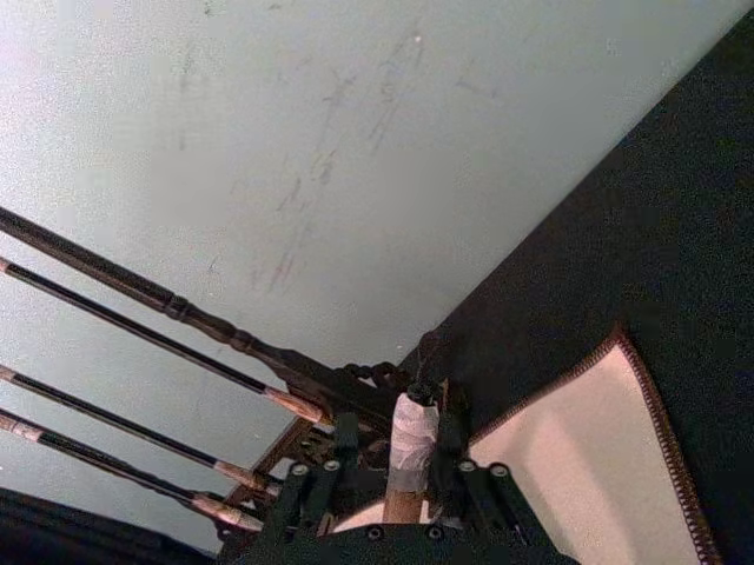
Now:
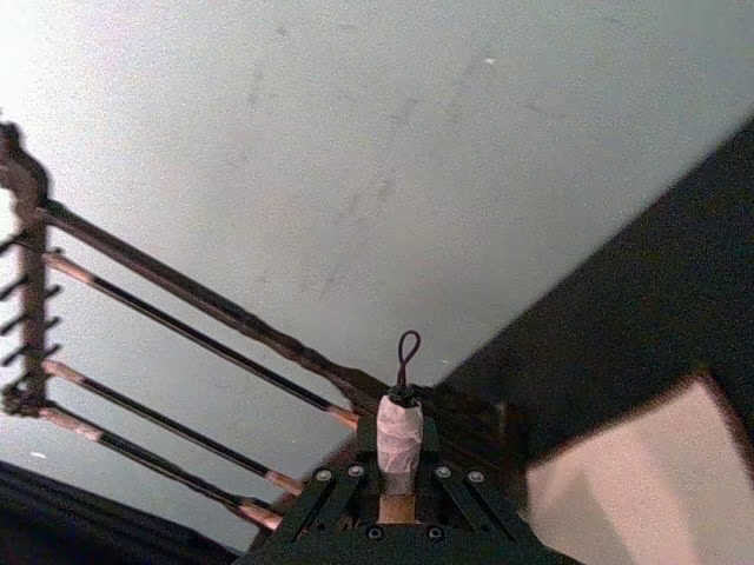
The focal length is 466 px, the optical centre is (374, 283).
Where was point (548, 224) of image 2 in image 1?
[486, 204]
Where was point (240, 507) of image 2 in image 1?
[193, 502]
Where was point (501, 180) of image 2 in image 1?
[437, 161]
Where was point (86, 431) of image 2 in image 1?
[25, 431]
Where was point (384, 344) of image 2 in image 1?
[334, 330]
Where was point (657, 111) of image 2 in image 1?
[581, 89]
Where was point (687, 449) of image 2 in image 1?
[605, 409]
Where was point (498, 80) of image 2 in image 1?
[428, 60]
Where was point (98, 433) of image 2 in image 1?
[37, 432]
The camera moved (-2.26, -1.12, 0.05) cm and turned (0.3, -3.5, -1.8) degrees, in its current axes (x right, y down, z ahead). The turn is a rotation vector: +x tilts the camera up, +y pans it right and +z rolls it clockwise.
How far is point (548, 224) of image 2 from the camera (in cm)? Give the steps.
In image 1: (486, 204)
Lens distortion: small
Corrected for the turn = (486, 204) rotated by (-0.3, 3.5, 1.8) degrees = (519, 209)
Parallax in x = 519 - 548 = -29 px
Pixels from centre = 519 - 374 = 145 px
Depth = (focal length * move right - pixels from centre * move ahead) / parallax = (466 * (-2.26) - 145 * 0.05) / (-29) = (-1053.16 - 7.25) / (-29) = -1060.41 / (-29) = 36.6 cm
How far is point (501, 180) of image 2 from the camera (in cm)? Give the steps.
In image 1: (437, 161)
Lens distortion: small
Corrected for the turn = (437, 161) rotated by (-0.3, 3.5, 1.8) degrees = (470, 165)
Parallax in x = 470 - 501 = -31 px
Pixels from centre = 470 - 374 = 96 px
Depth = (focal length * move right - pixels from centre * move ahead) / parallax = (466 * (-2.26) - 96 * 0.05) / (-31) = (-1053.16 - 4.8) / (-31) = -1057.96 / (-31) = 34.1 cm
